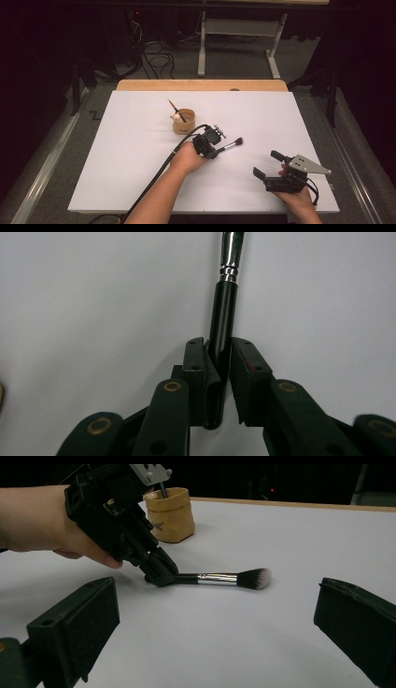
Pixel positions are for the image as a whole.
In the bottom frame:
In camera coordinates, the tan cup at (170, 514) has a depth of 32.4 centimetres.
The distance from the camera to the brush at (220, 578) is 23.2 centimetres.
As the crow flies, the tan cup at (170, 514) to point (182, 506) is 2.3 centimetres.
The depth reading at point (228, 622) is 18.8 centimetres.
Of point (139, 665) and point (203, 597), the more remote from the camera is point (203, 597).
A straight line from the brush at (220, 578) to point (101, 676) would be 14.7 centimetres long.
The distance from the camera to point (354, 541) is 26.8 centimetres.
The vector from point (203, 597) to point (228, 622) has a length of 4.5 centimetres.
